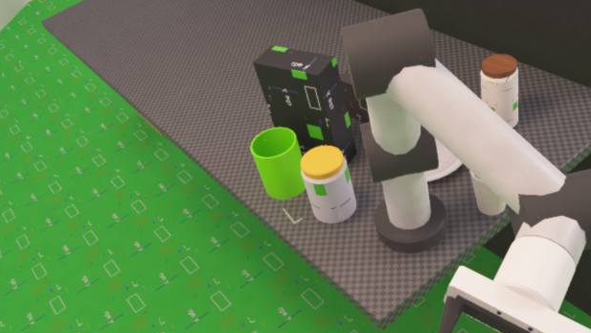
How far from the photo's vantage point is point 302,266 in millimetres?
2233

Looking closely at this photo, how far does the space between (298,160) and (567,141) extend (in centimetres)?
50.2

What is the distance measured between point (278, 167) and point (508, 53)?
2.337ft

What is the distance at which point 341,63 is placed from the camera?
1511mm

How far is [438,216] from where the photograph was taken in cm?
103.0

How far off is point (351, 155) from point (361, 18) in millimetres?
566

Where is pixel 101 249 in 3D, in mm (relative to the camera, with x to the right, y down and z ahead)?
(-813, 349, 2555)

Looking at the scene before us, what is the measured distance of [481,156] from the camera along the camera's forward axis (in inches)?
28.66

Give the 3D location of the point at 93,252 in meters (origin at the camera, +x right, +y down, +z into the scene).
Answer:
(-0.844, 0.360, 2.553)

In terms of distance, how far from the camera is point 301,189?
3.937ft

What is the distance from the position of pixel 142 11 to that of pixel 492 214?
1426 millimetres

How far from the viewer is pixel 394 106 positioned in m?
0.811

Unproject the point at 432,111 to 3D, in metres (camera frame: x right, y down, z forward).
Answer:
(0.165, -0.066, 0.739)

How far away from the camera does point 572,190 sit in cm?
70.6

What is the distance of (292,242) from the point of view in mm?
1113

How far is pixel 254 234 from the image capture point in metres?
2.410
